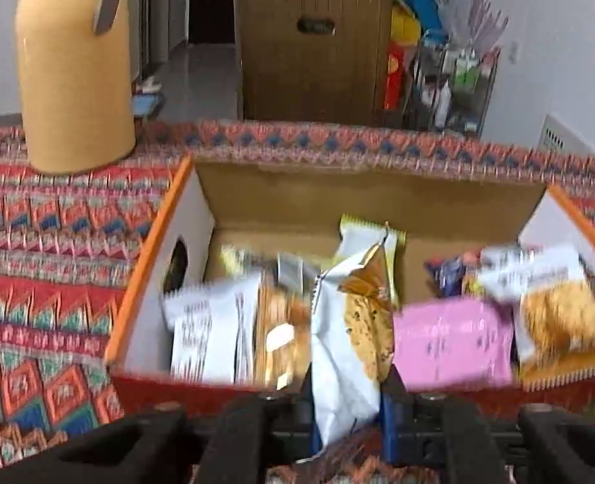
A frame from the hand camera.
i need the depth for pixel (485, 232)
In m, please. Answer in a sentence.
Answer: Measured from the camera, pixel (485, 232) is 0.429 m away.
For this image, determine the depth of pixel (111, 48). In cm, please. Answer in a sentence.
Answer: The z-distance from the camera to pixel (111, 48) is 46.6 cm.
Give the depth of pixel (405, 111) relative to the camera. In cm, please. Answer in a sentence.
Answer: Relative to the camera, pixel (405, 111) sits at a depth of 198.2 cm.
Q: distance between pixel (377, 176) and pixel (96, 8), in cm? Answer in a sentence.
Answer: The distance separating pixel (377, 176) and pixel (96, 8) is roughly 33.3 cm.
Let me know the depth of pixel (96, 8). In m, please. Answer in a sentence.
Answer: Measured from the camera, pixel (96, 8) is 0.422 m away.
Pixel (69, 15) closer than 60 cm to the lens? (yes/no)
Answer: Yes
